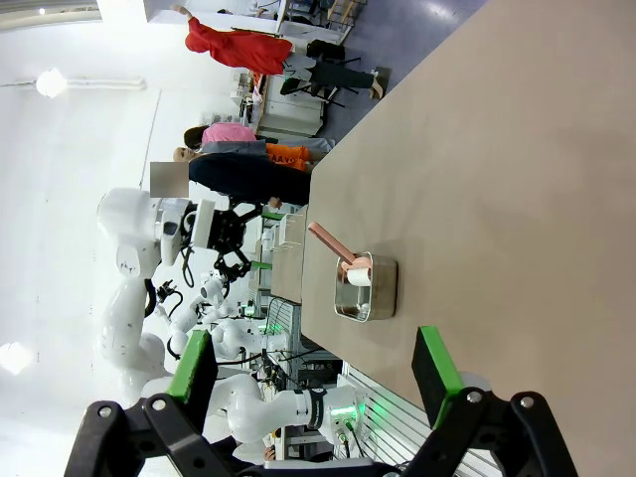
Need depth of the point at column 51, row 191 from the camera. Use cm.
about 422.0 cm

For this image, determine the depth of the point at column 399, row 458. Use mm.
about 781 mm

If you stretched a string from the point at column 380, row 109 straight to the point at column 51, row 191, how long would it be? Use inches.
about 210.6 in

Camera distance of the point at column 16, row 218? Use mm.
about 3990 mm

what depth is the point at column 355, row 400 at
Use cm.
about 103.5 cm

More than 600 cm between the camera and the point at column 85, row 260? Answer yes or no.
no

